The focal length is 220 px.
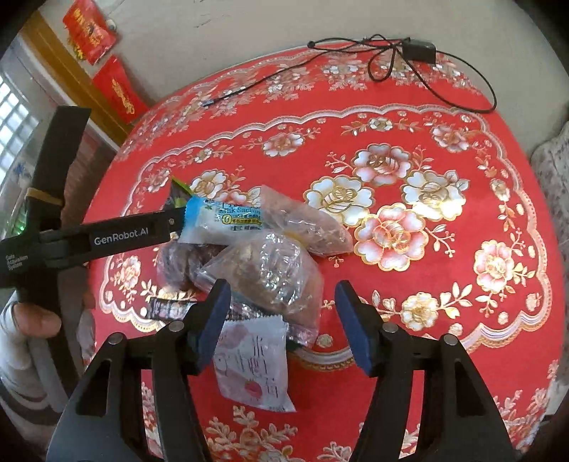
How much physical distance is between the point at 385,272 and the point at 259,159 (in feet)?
0.579

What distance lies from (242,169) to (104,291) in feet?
0.896

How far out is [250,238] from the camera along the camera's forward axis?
0.456 feet

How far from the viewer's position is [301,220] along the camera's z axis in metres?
0.147

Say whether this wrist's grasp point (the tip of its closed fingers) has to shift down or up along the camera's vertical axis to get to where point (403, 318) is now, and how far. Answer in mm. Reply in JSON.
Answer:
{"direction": "down", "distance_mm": 25}

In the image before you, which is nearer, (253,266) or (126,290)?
(253,266)

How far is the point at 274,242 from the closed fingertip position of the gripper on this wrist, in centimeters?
3.1

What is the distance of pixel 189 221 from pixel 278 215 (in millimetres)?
69

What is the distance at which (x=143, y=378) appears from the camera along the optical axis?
0.167 m

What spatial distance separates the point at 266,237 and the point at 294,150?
0.133 meters

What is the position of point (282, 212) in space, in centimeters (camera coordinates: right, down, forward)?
(0.0, -1.4, 15.0)

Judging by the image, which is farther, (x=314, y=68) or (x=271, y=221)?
(x=314, y=68)

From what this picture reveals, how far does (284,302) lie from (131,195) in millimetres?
335

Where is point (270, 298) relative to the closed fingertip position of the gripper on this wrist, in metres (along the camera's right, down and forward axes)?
(-0.008, 0.004, 0.002)

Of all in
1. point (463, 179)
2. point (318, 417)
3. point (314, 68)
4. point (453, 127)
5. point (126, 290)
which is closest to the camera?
point (318, 417)

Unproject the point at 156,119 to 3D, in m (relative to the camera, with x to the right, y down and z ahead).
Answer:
(-0.318, -0.288, 0.435)

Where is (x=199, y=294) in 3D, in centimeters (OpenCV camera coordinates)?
(-7.7, 5.8, 18.8)

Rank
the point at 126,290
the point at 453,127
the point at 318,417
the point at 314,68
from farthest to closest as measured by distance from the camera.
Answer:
1. the point at 314,68
2. the point at 126,290
3. the point at 453,127
4. the point at 318,417

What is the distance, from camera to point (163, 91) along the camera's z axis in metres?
0.503

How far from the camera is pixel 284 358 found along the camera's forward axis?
0.124 meters

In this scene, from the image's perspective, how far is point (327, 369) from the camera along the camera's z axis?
132mm

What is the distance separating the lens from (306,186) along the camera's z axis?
20.2 cm

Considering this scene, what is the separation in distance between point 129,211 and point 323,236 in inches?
12.24

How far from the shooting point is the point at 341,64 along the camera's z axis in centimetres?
29.0

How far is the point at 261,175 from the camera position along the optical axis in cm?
22.7

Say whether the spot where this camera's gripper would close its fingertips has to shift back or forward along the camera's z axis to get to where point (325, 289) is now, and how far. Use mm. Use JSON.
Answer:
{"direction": "forward", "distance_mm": 29}
